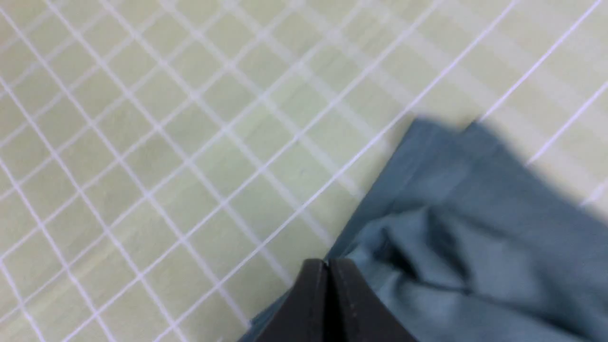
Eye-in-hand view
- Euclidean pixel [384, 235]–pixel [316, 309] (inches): 9.6
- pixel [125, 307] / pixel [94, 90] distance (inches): 8.5
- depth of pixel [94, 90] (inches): 16.7
